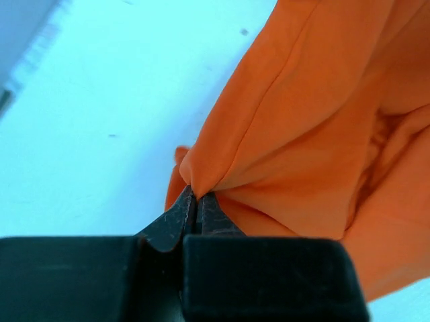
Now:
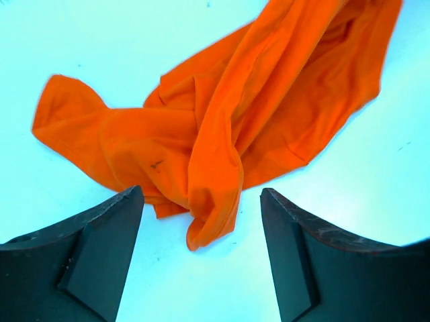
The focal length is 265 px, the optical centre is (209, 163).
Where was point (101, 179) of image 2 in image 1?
hidden
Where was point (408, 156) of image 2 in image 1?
out of view
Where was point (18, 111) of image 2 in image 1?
[69, 193]
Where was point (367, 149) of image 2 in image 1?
out of view
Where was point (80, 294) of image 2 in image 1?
on the gripper
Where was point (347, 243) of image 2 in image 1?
on the gripper
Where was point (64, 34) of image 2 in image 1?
[91, 101]
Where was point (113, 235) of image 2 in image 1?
on the gripper
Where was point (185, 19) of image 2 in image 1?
[219, 57]
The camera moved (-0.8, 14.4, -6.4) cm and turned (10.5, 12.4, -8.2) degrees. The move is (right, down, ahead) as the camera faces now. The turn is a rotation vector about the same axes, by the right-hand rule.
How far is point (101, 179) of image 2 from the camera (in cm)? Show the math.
Match in image 1: hidden, so can't triangulate
Estimated depth ≈ 33.3 cm
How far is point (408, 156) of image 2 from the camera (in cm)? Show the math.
Match in image 1: out of view, so can't triangulate
Estimated depth ≈ 32.3 cm
